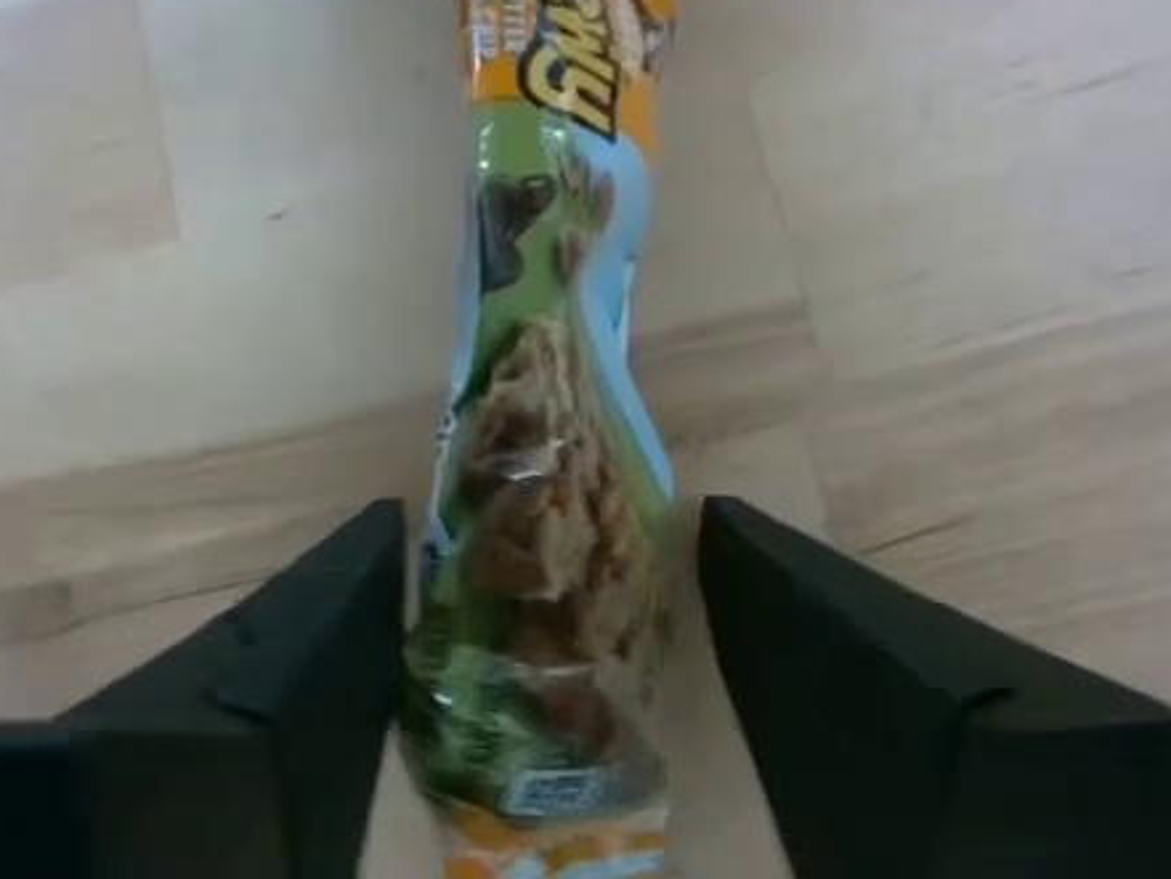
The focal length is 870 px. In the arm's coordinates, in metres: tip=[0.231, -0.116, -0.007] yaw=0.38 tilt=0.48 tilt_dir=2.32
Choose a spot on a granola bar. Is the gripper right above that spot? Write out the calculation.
Granola bar: pixel (543, 378)
Spot straight below the gripper: (577, 549)
Offset right in the image ≈ -0.001 m
Offset up in the image ≈ 0.019 m
Image right, in the arm's axes = (cos(yaw), sin(yaw)) = (cos(0.38), sin(0.38)) = (0.929, 0.371)
Image up, in the arm's axes = (-sin(yaw), cos(yaw)) = (-0.371, 0.929)
Move = offset right × image right + offset up × image up = -0.001 × (0.929, 0.371) + 0.019 × (-0.371, 0.929) = (-0.008, 0.017) m
Goal = tip + move = (0.231, -0.116) + (-0.008, 0.017) = (0.223, -0.099) m
Distance to move = √((-0.008)² + 0.017²) = 0.019 m
Lined up (within 0.02 m)? 0.019 < 0.02, so yes
